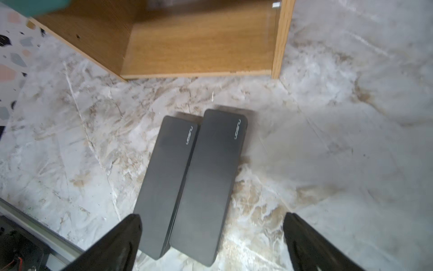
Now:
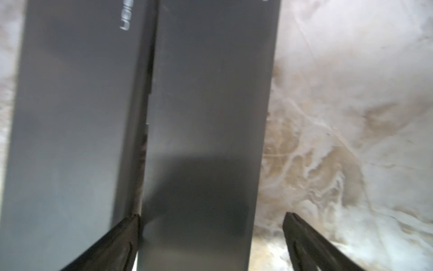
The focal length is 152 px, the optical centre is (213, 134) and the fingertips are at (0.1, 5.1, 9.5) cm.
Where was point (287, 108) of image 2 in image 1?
[253, 179]
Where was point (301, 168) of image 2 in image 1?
[260, 214]
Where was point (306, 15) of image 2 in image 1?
[264, 136]
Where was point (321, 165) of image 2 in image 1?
[271, 214]
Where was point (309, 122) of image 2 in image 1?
[265, 189]
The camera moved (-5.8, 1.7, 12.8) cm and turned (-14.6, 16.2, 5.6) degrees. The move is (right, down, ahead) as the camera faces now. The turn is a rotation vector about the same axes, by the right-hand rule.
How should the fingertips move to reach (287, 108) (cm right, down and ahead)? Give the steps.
Match in image 1: (253, 179)
Lens distortion: small
With the camera's turn undone = (253, 179) rotated by (14.6, -16.2, -5.6) degrees = (210, 136)
Parallax in x = 210 - 287 = -77 px
Pixels from centre = 210 - 213 = -3 px
Depth = (focal length · move right - pixels from centre · move ahead) / parallax = (152 · (-5.8) - (-3) · 12.8) / (-77) = (-881.6 - (-38.4)) / (-77) = -843.2 / (-77) = 11.0 cm
Right of the camera = (x - centre x) · depth / focal length = (287 - 213) · 11.0 / 152 = 5.4 cm
Down from the camera = (y - centre y) · depth / focal length = (108 - 134) · 11.0 / 152 = -1.9 cm
From the fingertips = (right, down, depth) - fingertips = (5.4, -1.9, 11.0) - (0.1, 5.1, 9.5) = (5.3, -7.0, 1.5) cm
Between the fingers? no
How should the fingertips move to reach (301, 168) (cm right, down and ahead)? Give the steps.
Match in image 1: (260, 214)
Lens distortion: small
With the camera's turn undone = (260, 214) rotated by (14.6, -16.2, -5.6) degrees = (218, 165)
Parallax in x = 218 - 301 = -83 px
Pixels from centre = 218 - 213 = 5 px
Depth = (focal length · move right - pixels from centre · move ahead) / parallax = (152 · (-5.8) - 5 · 12.8) / (-83) = (-881.6 - 64) / (-83) = -945.6 / (-83) = 11.4 cm
Right of the camera ≈ 6.6 cm
Down from the camera ≈ 2.4 cm
From the fingertips = (right, down, depth) - fingertips = (6.6, 2.4, 11.4) - (0.1, 5.1, 9.5) = (6.5, -2.7, 1.9) cm
Between the fingers? no
